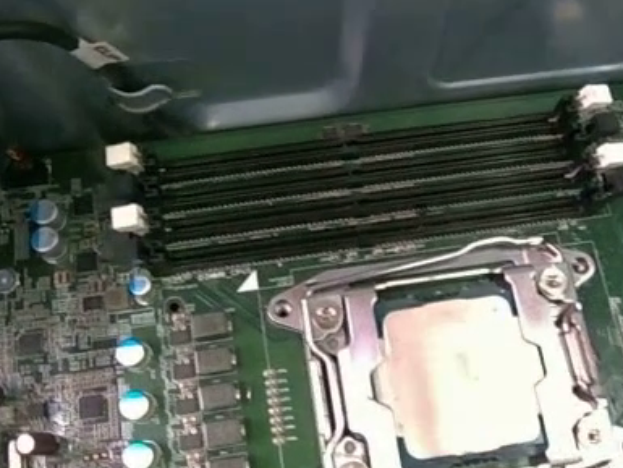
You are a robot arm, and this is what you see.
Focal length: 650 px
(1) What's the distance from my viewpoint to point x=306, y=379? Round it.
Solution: 19 cm.
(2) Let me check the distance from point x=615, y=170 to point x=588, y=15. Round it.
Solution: 5 cm.
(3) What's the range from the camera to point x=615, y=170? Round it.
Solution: 20 cm.
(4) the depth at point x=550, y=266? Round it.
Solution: 19 cm.
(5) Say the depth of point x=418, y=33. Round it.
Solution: 19 cm.
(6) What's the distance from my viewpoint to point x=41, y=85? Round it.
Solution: 18 cm.
